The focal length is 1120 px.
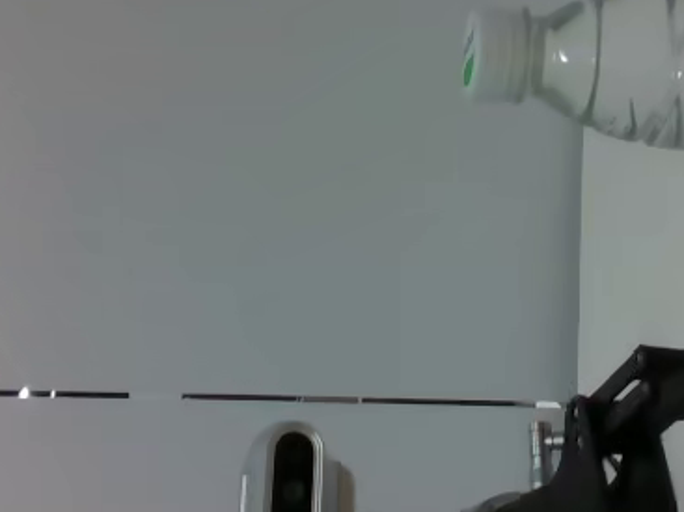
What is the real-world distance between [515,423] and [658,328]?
22.1 cm

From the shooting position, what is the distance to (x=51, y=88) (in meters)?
0.86

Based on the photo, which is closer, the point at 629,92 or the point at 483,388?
the point at 629,92

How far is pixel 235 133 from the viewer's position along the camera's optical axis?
34.30 inches

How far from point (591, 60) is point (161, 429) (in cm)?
57.2

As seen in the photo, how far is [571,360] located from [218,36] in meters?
0.38

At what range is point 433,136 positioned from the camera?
88.4 centimetres

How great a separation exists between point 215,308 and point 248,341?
0.119 ft

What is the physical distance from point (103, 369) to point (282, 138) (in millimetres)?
220

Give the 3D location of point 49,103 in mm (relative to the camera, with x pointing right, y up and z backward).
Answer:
(-217, 114, -860)

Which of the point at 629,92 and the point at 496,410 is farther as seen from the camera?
the point at 496,410

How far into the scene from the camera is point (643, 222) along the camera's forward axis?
0.73m

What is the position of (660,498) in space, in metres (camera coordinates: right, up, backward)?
(0.106, -0.081, -0.374)

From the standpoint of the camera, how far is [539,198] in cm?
89.2

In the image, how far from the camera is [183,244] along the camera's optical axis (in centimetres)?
86.9

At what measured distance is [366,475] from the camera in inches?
34.73

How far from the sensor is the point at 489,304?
2.917ft

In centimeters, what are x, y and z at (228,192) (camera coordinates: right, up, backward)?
(-8.7, 4.9, -87.1)

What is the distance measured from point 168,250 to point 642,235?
0.36m

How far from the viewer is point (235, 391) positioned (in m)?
0.87
